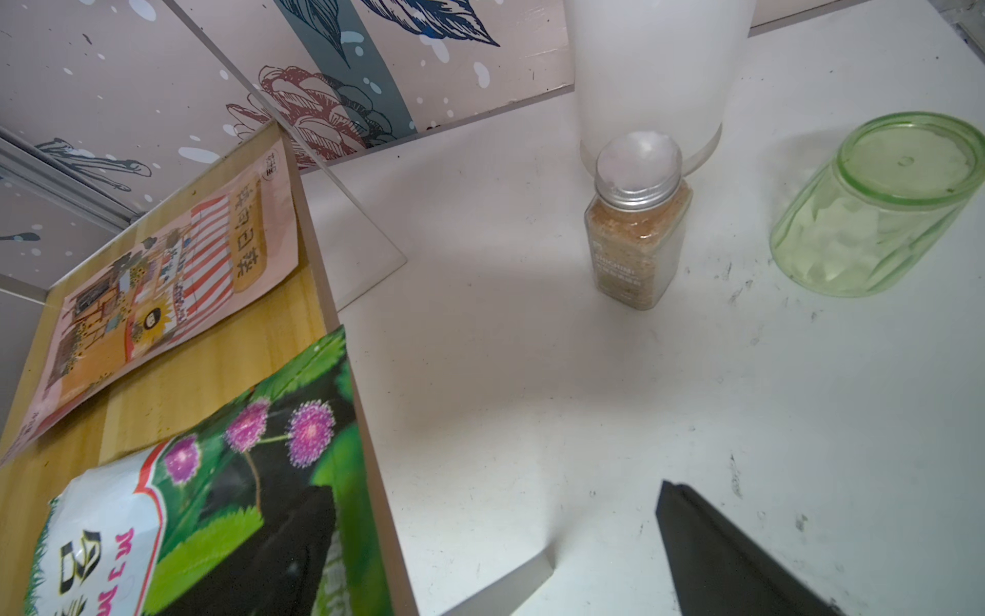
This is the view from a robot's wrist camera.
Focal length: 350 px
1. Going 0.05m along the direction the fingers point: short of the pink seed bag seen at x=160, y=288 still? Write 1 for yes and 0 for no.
1
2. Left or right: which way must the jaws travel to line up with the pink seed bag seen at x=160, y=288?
I'm going with left.
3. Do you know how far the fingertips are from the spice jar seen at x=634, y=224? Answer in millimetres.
roughly 155mm
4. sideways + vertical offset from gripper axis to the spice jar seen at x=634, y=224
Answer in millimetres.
It's 76mm to the right and 39mm up in the gripper's frame.
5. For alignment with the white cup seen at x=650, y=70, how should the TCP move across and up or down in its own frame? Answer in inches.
Move 4in to the right and 4in up.
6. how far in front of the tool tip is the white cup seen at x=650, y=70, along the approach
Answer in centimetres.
19cm along the approach axis.
